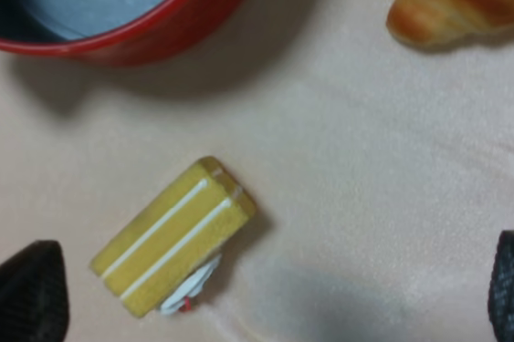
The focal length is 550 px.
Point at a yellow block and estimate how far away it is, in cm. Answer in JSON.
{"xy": [184, 226], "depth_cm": 22.1}
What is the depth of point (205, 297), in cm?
24.7
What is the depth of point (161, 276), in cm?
22.3
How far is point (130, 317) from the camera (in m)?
0.25
